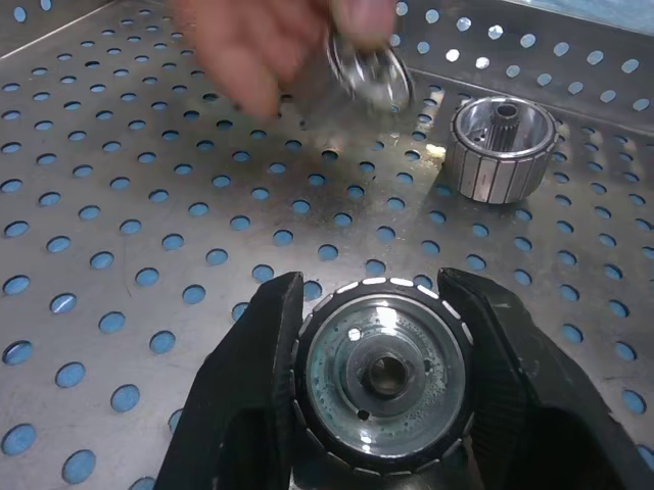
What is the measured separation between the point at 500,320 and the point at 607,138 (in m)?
0.16

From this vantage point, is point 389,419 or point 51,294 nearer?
point 389,419

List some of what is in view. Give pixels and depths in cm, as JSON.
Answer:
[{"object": "held roller", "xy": [380, 373], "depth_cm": 7.9}]

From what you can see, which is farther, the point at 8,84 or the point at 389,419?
the point at 8,84

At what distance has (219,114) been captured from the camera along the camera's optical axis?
0.561 feet

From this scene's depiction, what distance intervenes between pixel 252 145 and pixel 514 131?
0.319 feet

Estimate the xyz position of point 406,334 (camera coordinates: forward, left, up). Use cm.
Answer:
(8.3, -1.7, -1.8)

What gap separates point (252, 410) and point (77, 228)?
0.10m

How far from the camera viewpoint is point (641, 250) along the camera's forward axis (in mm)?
140

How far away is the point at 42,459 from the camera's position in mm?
86

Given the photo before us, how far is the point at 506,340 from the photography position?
71 millimetres

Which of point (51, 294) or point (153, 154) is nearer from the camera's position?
point (51, 294)

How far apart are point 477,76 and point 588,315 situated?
5.21 inches

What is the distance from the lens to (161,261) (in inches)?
4.80

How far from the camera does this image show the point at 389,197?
0.15 m

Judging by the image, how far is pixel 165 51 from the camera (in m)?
0.20

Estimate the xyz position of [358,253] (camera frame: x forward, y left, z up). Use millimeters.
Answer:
(131, -11, -3)

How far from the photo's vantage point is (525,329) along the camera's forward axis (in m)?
0.07
